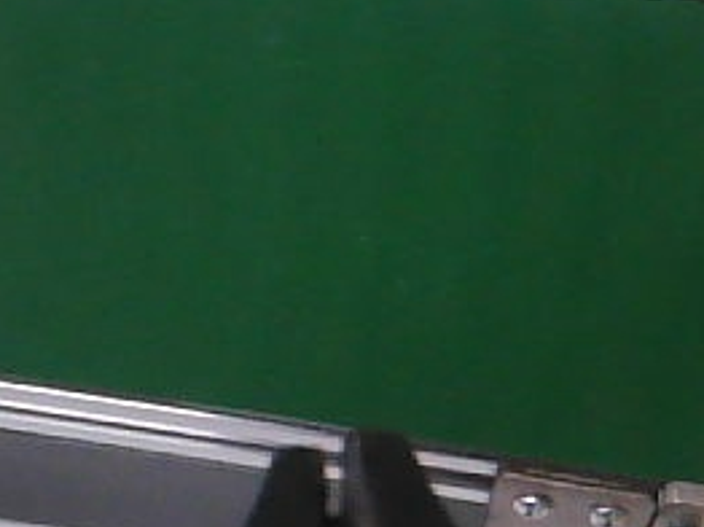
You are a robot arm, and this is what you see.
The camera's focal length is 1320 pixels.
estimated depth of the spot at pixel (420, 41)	35.1 centimeters
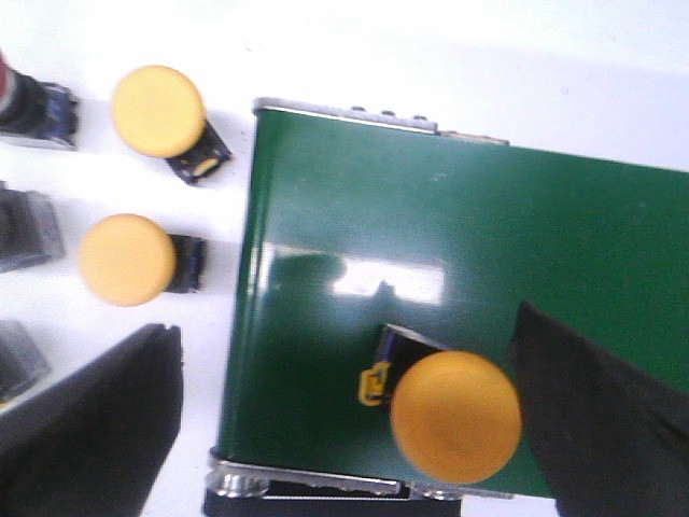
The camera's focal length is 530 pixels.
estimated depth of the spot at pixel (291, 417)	22.2 centimeters
